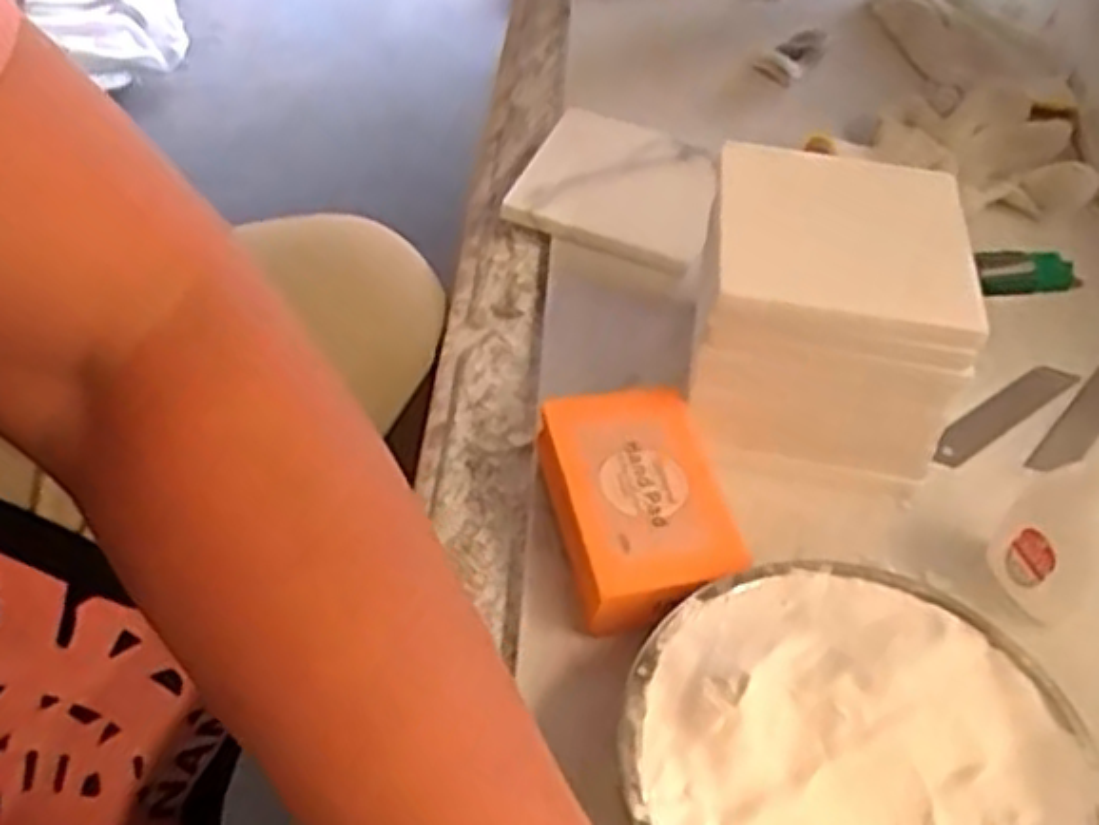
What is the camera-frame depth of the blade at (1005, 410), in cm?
53.2
